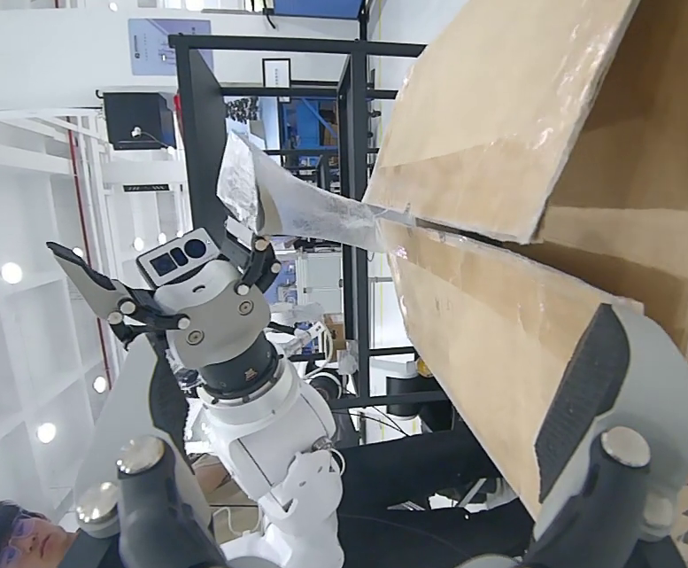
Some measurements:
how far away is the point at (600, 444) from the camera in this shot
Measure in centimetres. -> approx. 7 cm
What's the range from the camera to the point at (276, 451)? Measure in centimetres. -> approx. 36 cm
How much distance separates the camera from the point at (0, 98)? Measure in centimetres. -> approx. 330 cm
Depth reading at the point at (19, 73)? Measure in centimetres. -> approx. 328 cm
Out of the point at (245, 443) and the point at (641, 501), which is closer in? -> the point at (641, 501)
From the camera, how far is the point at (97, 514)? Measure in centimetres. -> approx. 7 cm
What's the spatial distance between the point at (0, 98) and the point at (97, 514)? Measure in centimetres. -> approx. 431 cm
